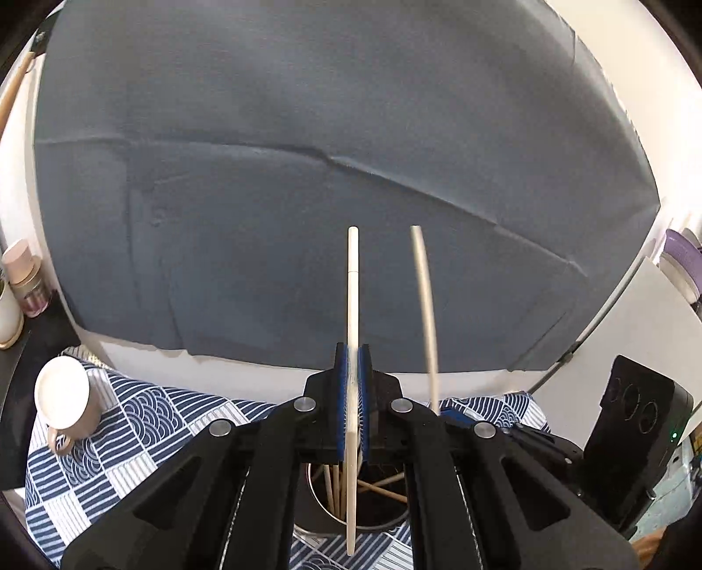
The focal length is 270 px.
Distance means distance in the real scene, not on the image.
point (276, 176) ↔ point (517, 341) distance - 53.4 cm
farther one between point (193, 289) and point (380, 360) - Point (380, 360)
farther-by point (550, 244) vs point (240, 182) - 10.4 cm
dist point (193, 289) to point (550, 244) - 48.5 cm
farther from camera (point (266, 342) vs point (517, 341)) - Point (517, 341)
